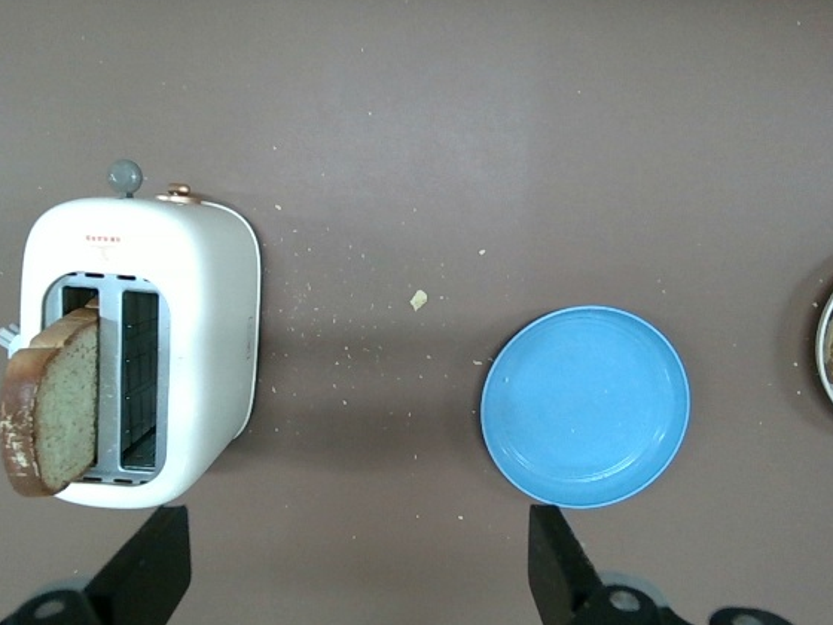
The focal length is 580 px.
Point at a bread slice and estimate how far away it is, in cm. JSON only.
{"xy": [51, 383], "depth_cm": 34.4}
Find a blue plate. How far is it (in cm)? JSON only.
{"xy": [586, 398], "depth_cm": 55.8}
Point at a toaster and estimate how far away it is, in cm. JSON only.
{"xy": [170, 262], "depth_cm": 38.6}
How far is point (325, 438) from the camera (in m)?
0.569
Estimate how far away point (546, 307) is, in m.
0.553
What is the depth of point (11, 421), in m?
0.324
